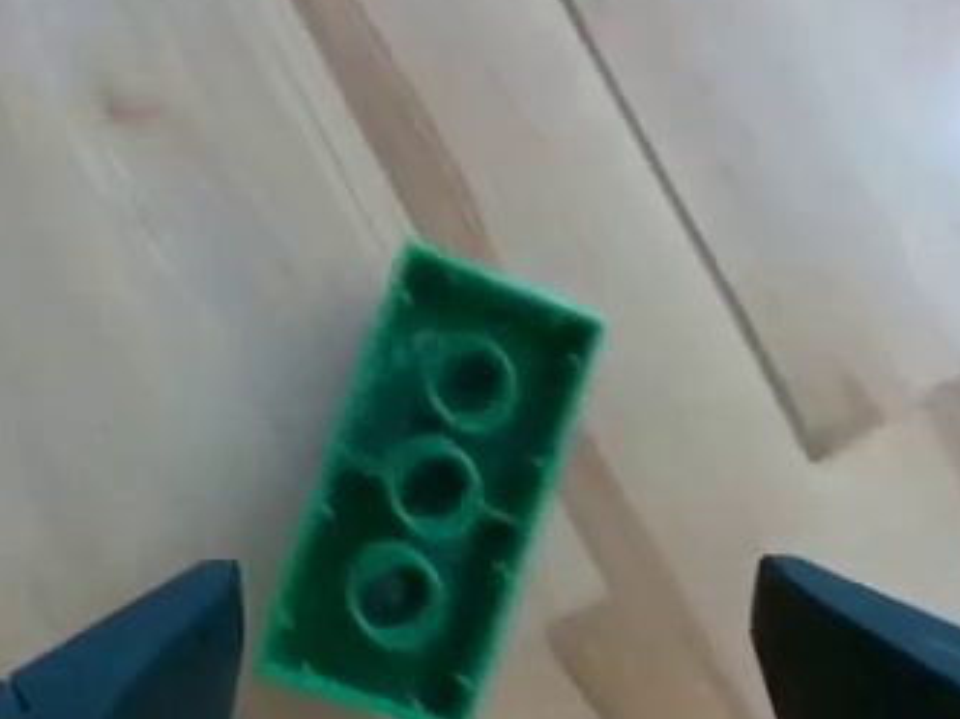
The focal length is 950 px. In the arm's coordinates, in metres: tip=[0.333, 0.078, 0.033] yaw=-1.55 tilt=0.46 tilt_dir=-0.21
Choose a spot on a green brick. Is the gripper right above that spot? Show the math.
Green brick: at (436, 491)
Where the gripper would land: (493, 595)
Gap right in the image ≈ -0.008 m
Gap up in the image ≈ 0.014 m
Image right, in the arm's axes = (cos(yaw), sin(yaw)) = (cos(-1.55), sin(-1.55)) = (0.021, -1.000)
Image up, in the arm's axes = (-sin(yaw), cos(yaw)) = (1.000, 0.021)
Move = gap right · image right + gap up · image up = -0.008 · (0.021, -1.000) + 0.014 · (1.000, 0.021) = (0.014, 0.008) m
Goal = tip + move = (0.333, 0.078) + (0.014, 0.008) = (0.347, 0.086) m
Length of the move = √(0.014² + 0.008²) = 0.016 m
Lined up (within 0.02 m)? 0.016 < 0.02, so yes
